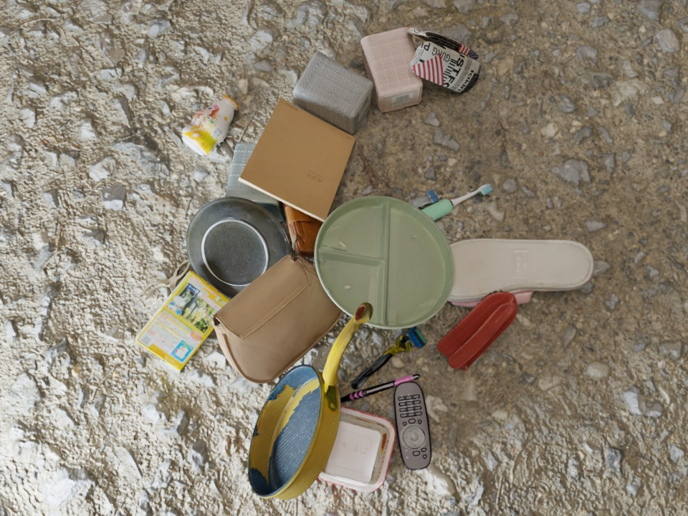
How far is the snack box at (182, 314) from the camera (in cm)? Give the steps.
Edge pixels: (212, 286), (156, 355)
Real span ≈ 14.4 cm
Span in pixels = √((212 - 156)² + (355 - 286)²) = 89 px
Focal length ≈ 660 px
Distance = focal length · real span / span in pixels = 660 · 14.4 / 89 = 106.8 cm
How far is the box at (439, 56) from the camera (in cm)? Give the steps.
Edge pixels: (407, 33), (480, 63)
Real span ≈ 13.5 cm
Span in pixels = √((480 - 407)² + (63 - 33)²) = 79 px
Distance = focal length · real span / span in pixels = 660 · 13.5 / 79 = 112.8 cm
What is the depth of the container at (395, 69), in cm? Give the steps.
Edge pixels: (383, 31), (402, 108)
Real span ≈ 13.9 cm
Span in pixels = √((402 - 383)² + (108 - 31)²) = 79 px
Distance = focal length · real span / span in pixels = 660 · 13.9 / 79 = 116.1 cm
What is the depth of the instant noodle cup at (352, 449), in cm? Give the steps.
Edge pixels: (370, 414), (348, 488)
Real span ≈ 11.6 cm
Span in pixels = √((370 - 348)² + (488 - 414)²) = 77 px
Distance = focal length · real span / span in pixels = 660 · 11.6 / 77 = 99.4 cm
